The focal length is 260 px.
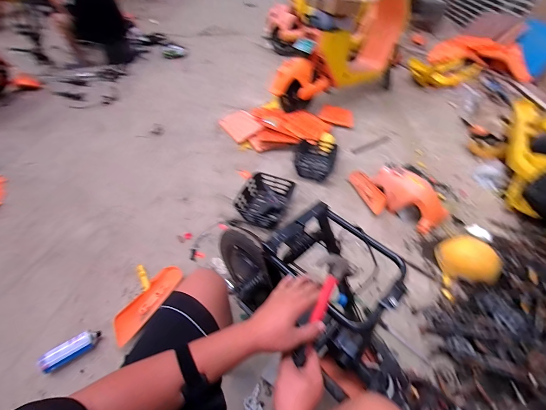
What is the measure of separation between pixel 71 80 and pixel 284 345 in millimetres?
2635

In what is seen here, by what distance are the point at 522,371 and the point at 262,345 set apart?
114.1cm

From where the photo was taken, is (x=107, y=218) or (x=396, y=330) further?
(x=107, y=218)

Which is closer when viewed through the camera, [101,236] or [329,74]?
[101,236]

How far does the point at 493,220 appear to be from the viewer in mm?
1686

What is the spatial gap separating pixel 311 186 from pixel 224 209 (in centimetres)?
61.9

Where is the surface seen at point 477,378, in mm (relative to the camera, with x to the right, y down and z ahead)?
(782, 663, 1007)

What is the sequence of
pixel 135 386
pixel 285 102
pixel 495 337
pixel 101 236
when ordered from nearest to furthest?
pixel 135 386 < pixel 495 337 < pixel 101 236 < pixel 285 102

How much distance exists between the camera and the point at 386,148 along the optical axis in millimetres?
2130

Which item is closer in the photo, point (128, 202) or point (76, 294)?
point (76, 294)

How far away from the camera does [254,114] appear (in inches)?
88.97

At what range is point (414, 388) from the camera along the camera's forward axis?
74.6 centimetres

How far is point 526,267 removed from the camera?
3.985ft

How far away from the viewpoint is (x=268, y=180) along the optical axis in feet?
5.43

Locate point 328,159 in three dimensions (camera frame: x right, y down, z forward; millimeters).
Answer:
(425, -344, 1995)

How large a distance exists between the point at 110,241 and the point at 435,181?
2088 millimetres

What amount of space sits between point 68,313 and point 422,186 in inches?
72.62

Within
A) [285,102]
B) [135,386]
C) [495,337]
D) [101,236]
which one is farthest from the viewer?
[285,102]

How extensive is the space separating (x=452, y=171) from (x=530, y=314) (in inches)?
48.17

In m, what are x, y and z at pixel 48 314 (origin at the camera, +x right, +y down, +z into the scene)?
(-0.906, 0.444, 1.063)

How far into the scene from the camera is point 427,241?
1.48 meters

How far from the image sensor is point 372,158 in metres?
2.07

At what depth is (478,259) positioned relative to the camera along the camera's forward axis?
4.308 ft
